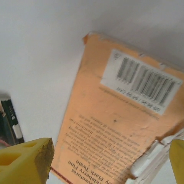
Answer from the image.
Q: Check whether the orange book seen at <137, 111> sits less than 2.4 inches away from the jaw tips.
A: Yep.
